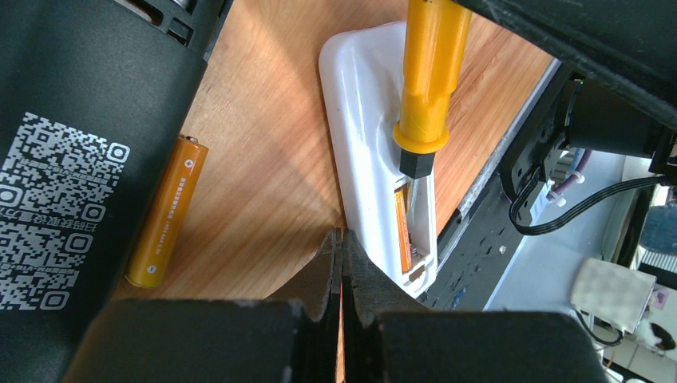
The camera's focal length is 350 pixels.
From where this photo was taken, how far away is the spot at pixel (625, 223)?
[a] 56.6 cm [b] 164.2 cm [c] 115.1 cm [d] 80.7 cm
[a] 56.6 cm
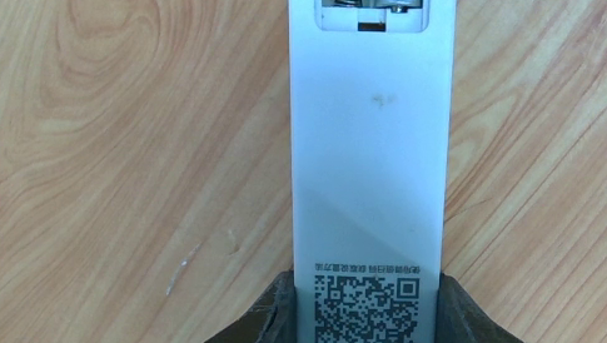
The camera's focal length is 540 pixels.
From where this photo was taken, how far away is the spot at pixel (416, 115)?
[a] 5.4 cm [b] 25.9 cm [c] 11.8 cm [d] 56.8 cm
[c] 11.8 cm
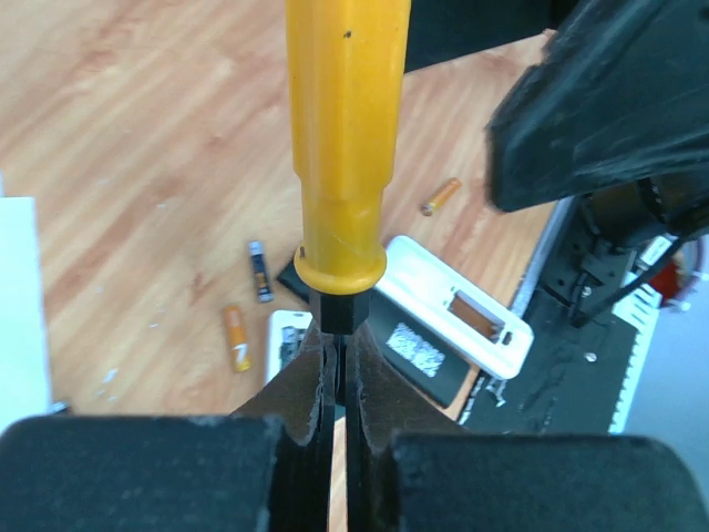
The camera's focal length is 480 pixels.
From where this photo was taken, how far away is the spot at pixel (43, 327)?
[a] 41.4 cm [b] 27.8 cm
[b] 27.8 cm
